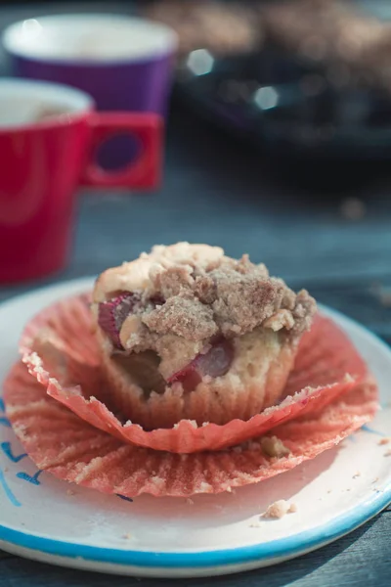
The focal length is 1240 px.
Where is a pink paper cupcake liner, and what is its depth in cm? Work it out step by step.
Position in the image: (91, 395)
Opposite edges: (29, 369), (346, 392)
Apparent size = √((346 − 29)² + (392 − 369)²) = 318 px
Physical size ≈ 10.1 cm
Distance from the camera = focal length × physical size / apparent size = 1240 × 10.1 / 318 = 39.4 cm
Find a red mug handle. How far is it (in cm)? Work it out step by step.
Position in the image: (144, 158)
Opposite edges: (109, 187), (144, 113)
Apparent size = √((144 − 109)² + (187 − 113)²) = 82 px
Physical size ≈ 3.4 cm
Distance from the camera = focal length × physical size / apparent size = 1240 × 3.4 / 82 = 51.4 cm
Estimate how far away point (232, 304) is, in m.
0.365
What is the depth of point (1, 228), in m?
0.486
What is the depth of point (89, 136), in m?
0.510
